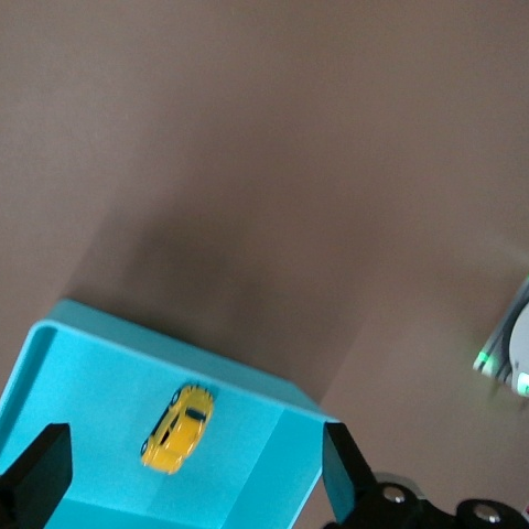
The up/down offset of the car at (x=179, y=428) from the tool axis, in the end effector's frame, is 14 cm down.
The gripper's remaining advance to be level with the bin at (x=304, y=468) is 28 cm.
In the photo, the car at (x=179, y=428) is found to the left of the gripper.
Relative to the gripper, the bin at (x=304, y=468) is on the right.
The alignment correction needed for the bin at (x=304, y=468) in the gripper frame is 10 cm right and 18 cm down.
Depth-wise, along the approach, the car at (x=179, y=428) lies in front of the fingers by 29 cm.
